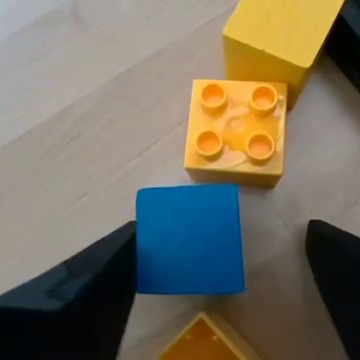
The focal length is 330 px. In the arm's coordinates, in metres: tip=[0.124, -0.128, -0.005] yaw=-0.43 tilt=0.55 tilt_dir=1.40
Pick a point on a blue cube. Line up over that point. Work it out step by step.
Blue cube: pixel (188, 240)
Where the gripper would land: (233, 236)
Gap right in the image ≈ -0.011 m
Gap up in the image ≈ -0.002 m
Image right, in the arm's axes = (cos(yaw), sin(yaw)) = (cos(-0.43), sin(-0.43)) = (0.909, -0.417)
Image up, in the arm's axes = (-sin(yaw), cos(yaw)) = (0.417, 0.909)
Move = gap right × image right + gap up × image up = -0.011 × (0.909, -0.417) + (-0.002) × (0.417, 0.909) = (-0.011, 0.003) m
Target = tip + move = (0.124, -0.128) + (-0.011, 0.003) = (0.113, -0.125) m
Distance to move = √((-0.011)² + 0.003²) = 0.011 m
Already lined up (within 0.02 m)? 0.011 < 0.02, so yes
